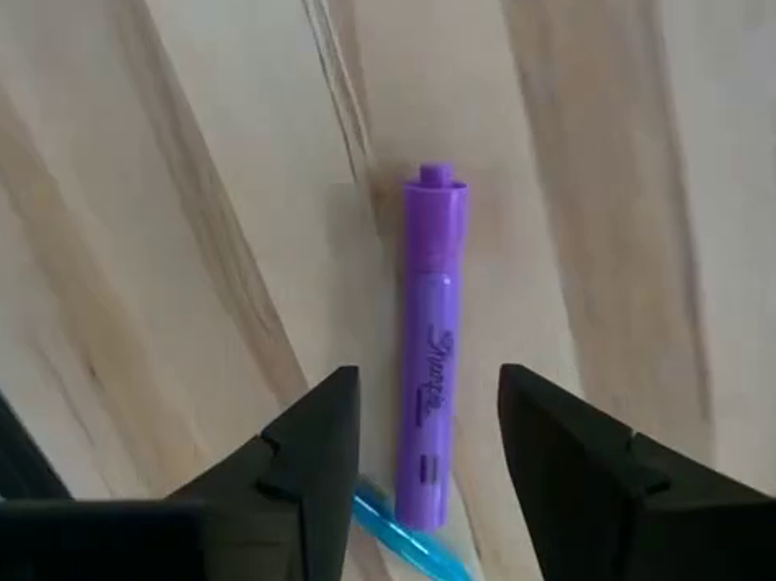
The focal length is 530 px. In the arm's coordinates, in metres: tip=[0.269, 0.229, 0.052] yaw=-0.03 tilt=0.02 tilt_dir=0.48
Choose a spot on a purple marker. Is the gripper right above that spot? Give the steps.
Purple marker: at (431, 354)
Spot straight below the gripper: (416, 304)
Error right in the image ~ 0.004 m
Error up in the image ~ -0.016 m
Image right, in the arm's axes = (cos(yaw), sin(yaw)) = (cos(-0.03), sin(-0.03)) = (1.000, -0.030)
Image up, in the arm's axes = (-sin(yaw), cos(yaw)) = (0.030, 1.000)
Move = error right * image right + error up * image up = 0.004 * (1.000, -0.030) + (-0.016) * (0.030, 1.000) = (0.004, -0.016) m
New position = tip + move = (0.269, 0.229) + (0.004, -0.016) = (0.273, 0.213) m
Distance to move = sqrt(0.004**2 + (-0.016)**2) = 0.016 m
Lined up (within 0.02 m)? 0.016 < 0.02, so yes
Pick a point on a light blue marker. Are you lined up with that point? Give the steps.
Light blue marker: at (408, 540)
Spot straight below the gripper: (416, 304)
Error right in the image ~ -0.001 m
Error up in the image ~ -0.094 m
Image right, in the arm's axes = (cos(yaw), sin(yaw)) = (cos(-0.03), sin(-0.03)) = (1.000, -0.030)
Image up, in the arm's axes = (-sin(yaw), cos(yaw)) = (0.030, 1.000)
Move = error right * image right + error up * image up = -0.001 * (1.000, -0.030) + (-0.094) * (0.030, 1.000) = (-0.004, -0.094) m
New position = tip + move = (0.269, 0.229) + (-0.004, -0.094) = (0.265, 0.135) m
Distance to move = sqrt((-0.004)**2 + (-0.094)**2) = 0.094 m
Lined up (within 0.02 m)? 0.094 >= 0.02, so no
